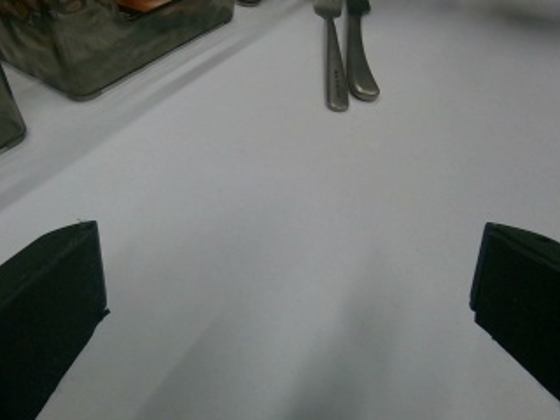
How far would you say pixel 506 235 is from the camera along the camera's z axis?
7.9cm

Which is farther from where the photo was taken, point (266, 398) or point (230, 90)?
point (230, 90)

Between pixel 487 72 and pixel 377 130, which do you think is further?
pixel 487 72

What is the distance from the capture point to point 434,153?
0.213 metres

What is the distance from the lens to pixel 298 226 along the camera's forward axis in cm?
16.6

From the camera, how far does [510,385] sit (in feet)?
0.442

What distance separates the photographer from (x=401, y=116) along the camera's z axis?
0.764 feet

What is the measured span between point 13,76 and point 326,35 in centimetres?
21.5

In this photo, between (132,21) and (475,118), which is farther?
(475,118)

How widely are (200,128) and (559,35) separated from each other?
33.6 centimetres

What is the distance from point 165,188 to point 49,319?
109 mm

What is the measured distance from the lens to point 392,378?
130mm

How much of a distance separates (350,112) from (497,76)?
5.24 inches

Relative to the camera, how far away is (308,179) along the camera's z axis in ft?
0.613

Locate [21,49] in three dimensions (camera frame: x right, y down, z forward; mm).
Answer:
(-140, -87, 194)

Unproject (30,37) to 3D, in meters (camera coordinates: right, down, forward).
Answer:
(-0.127, -0.088, 0.183)

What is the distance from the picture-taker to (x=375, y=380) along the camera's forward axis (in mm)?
128

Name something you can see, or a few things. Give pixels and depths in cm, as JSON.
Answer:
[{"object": "fork", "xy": [335, 67], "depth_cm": 25.3}]
